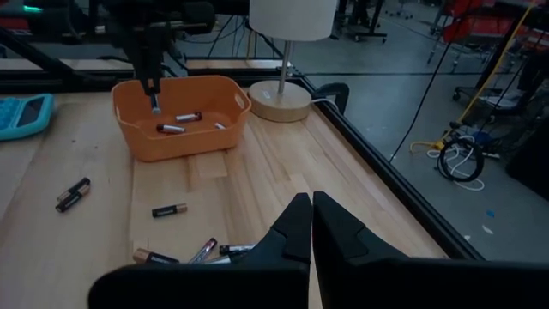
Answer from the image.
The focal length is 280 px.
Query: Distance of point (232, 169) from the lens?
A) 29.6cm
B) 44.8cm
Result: B
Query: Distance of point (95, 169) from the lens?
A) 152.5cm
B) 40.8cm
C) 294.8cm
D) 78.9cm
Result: B
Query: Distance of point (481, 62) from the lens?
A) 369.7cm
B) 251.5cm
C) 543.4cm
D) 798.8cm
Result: A
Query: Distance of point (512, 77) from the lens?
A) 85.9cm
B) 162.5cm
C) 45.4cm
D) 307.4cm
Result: D
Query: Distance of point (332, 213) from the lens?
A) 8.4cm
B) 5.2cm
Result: A
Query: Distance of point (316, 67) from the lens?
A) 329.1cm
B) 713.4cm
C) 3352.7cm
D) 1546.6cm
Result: A
